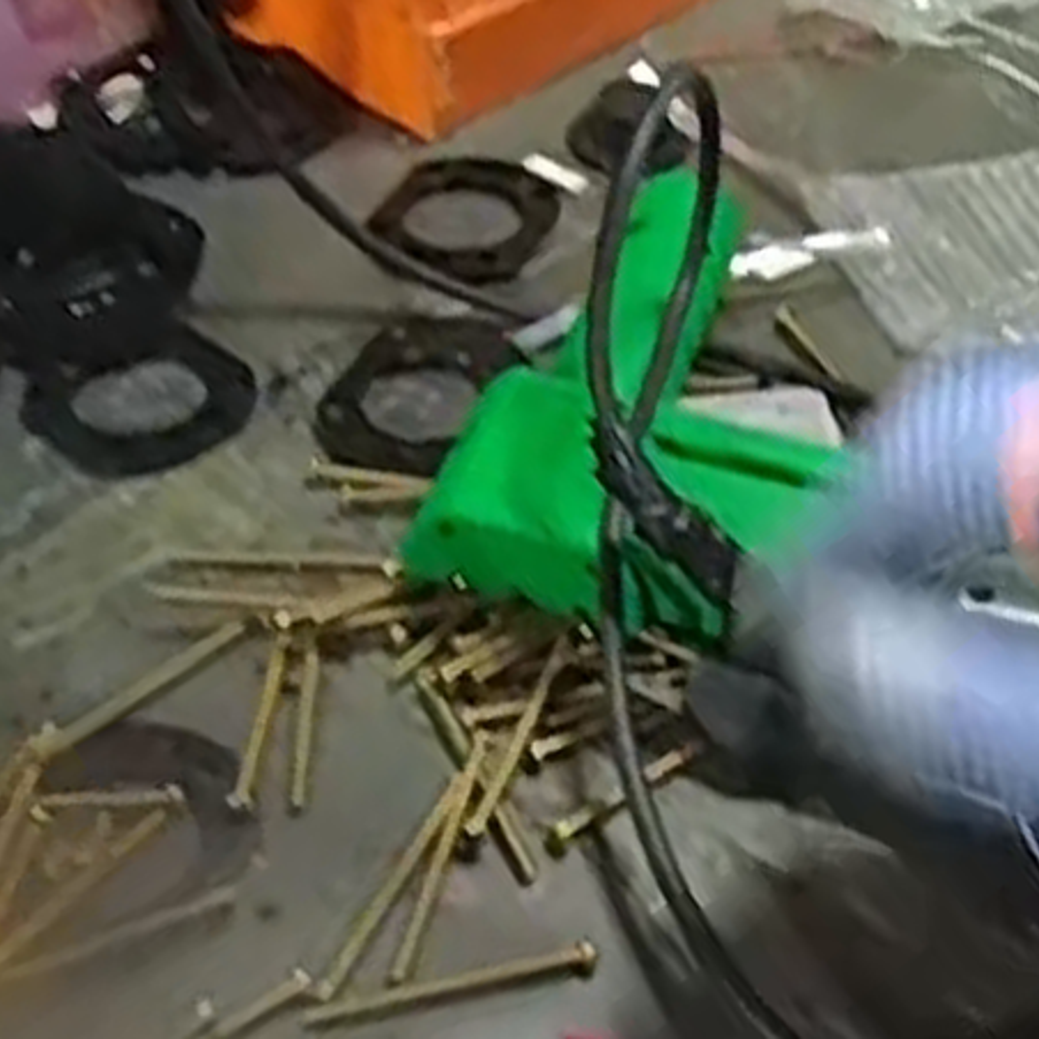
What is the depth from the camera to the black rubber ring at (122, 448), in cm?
46.3
